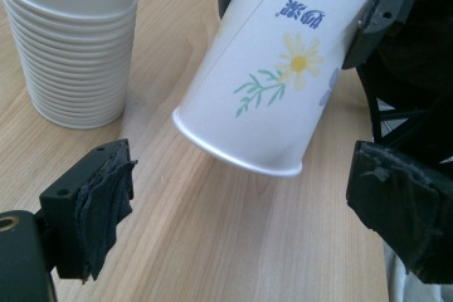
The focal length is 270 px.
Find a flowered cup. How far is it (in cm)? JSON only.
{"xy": [248, 112], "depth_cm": 10.5}
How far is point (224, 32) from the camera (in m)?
0.109
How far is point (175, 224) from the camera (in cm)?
19.6
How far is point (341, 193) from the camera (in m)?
0.266
